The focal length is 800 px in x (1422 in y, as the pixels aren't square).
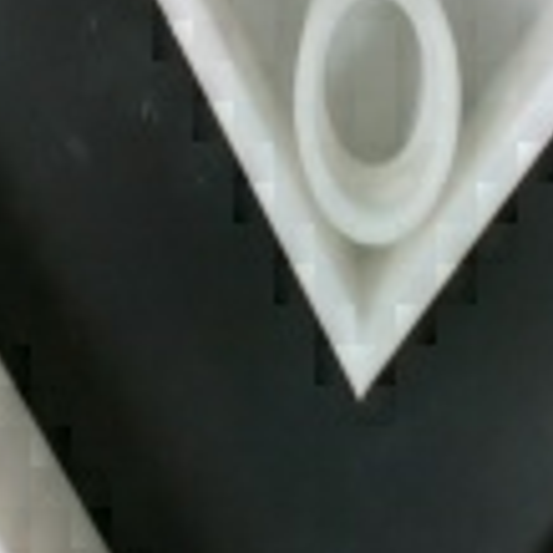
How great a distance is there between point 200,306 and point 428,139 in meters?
0.063

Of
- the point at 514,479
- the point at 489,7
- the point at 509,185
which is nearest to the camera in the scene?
the point at 509,185

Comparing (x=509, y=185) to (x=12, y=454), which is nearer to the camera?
(x=509, y=185)

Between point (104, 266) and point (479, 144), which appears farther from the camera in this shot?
point (104, 266)

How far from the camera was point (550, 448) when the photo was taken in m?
0.195

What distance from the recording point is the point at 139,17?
7.26 inches

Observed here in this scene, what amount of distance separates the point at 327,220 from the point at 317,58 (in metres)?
0.021

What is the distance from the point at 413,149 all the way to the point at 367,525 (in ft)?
0.199

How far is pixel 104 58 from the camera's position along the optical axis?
0.613 ft

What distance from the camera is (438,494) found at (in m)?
0.199

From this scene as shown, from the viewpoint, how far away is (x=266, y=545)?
20.4cm

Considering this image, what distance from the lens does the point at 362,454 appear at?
7.80 inches

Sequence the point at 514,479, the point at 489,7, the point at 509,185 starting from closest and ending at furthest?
the point at 509,185, the point at 489,7, the point at 514,479

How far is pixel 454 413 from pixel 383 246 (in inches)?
1.60

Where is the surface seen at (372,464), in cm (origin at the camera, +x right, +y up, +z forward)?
(2.4, -2.6, 19.8)

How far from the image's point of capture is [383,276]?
0.538 feet

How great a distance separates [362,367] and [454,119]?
1.32 inches

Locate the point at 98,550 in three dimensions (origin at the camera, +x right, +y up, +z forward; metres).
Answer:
(-0.042, -0.037, 0.198)

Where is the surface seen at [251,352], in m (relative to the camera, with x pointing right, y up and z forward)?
(-0.006, -0.010, 0.196)

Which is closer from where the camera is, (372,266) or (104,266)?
(372,266)

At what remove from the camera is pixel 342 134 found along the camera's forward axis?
0.601ft

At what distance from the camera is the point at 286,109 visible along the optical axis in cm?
18.3
